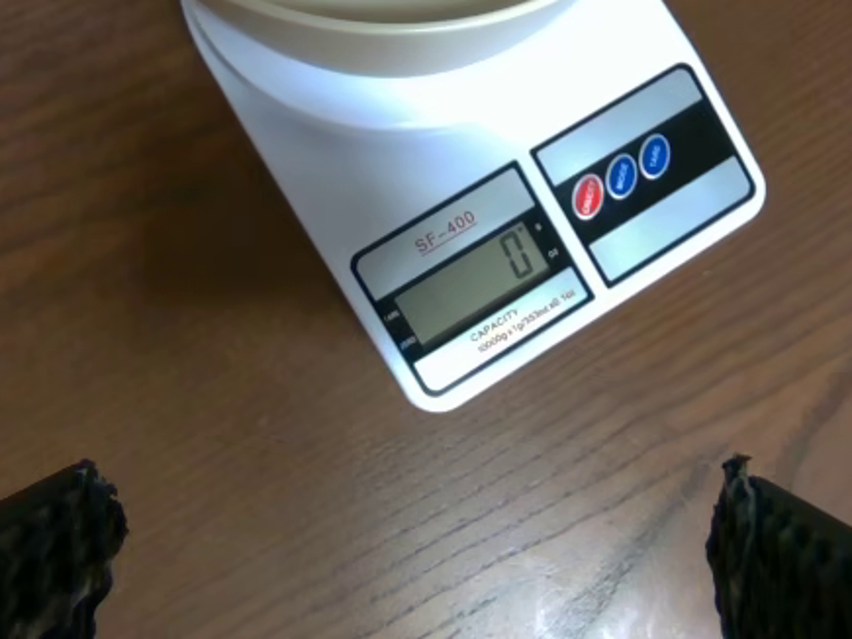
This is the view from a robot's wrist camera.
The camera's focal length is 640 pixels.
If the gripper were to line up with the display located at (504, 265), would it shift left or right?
right

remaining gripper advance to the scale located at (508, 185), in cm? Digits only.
13.9

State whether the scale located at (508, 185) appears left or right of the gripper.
right

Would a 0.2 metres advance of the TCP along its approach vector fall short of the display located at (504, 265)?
no

